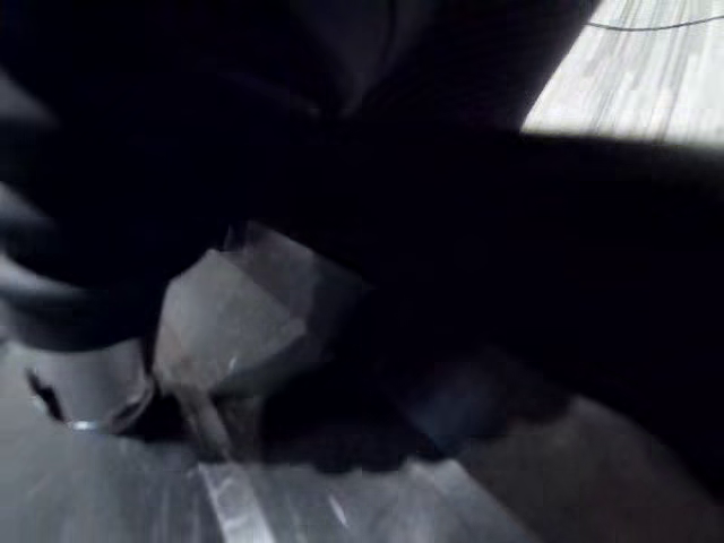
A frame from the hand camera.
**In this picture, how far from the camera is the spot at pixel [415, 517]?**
7.2 cm

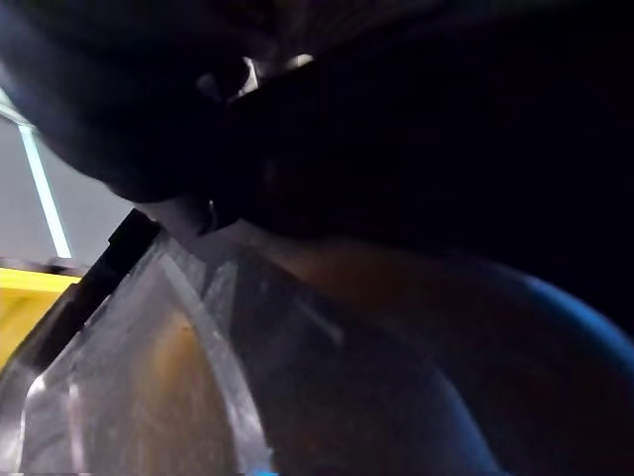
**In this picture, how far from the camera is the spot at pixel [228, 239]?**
9.9 cm

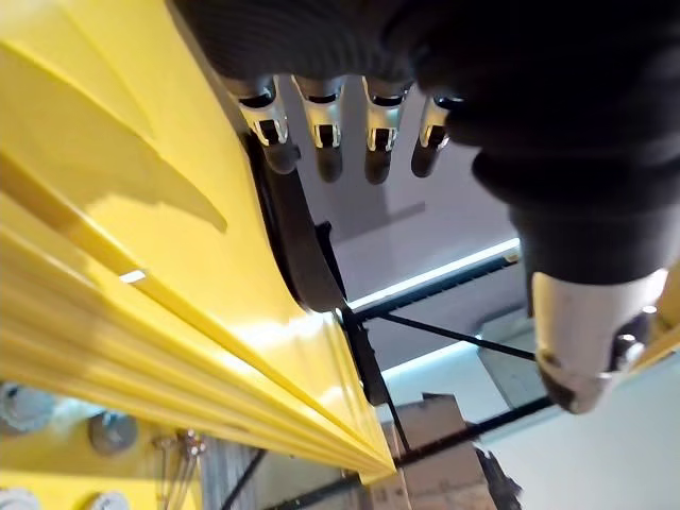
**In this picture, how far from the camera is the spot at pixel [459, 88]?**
5.6 cm

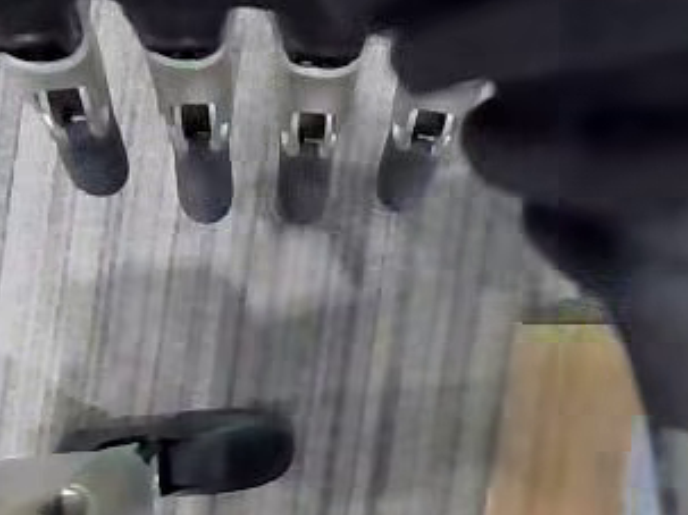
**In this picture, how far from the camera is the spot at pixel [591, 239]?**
7.1 cm

